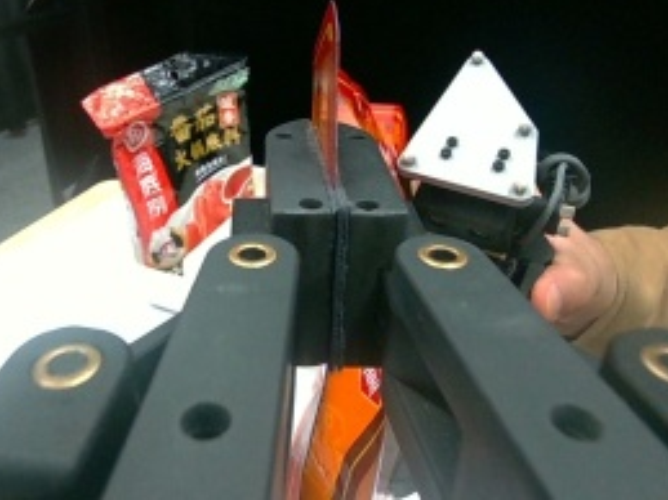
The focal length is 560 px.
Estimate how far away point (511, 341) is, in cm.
6.1
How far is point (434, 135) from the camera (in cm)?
24.7
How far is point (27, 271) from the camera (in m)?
0.570
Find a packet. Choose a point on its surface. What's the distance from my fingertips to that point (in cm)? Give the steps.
Where the fingertips would meet: pixel (305, 167), depth ≈ 10.8 cm
Packet: pixel (168, 112), depth ≈ 45.7 cm
Ahead = object depth - fingertip depth = 45.7 - 10.8 = 34.9 cm
Right of the fingertips ≈ -9.6 cm
Down from the fingertips ≈ -6.0 cm
Straight-line distance = sqrt(ahead^2 + right^2 + down^2) = sqrt(34.9^2 + (-9.6)^2 + (-6.0)^2) = 36.7 cm
